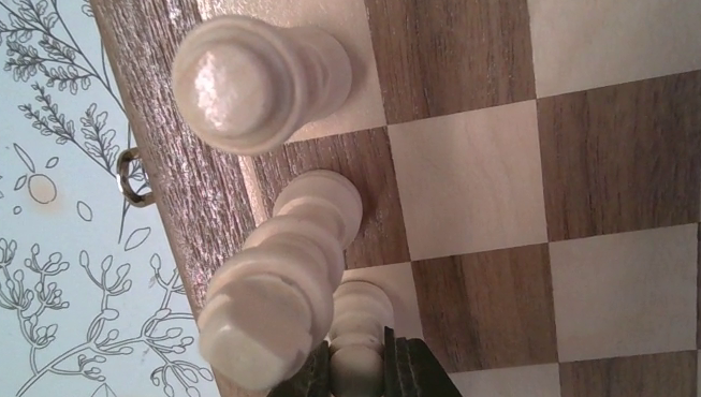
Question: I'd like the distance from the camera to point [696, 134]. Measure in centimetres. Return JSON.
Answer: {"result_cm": 8.8}

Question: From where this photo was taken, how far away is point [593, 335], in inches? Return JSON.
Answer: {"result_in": 4.1}

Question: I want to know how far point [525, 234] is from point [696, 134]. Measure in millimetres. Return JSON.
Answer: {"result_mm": 37}

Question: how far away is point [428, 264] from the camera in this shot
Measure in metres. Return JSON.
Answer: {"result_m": 0.103}

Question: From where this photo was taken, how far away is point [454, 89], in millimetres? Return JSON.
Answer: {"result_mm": 91}

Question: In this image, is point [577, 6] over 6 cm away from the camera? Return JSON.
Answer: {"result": true}

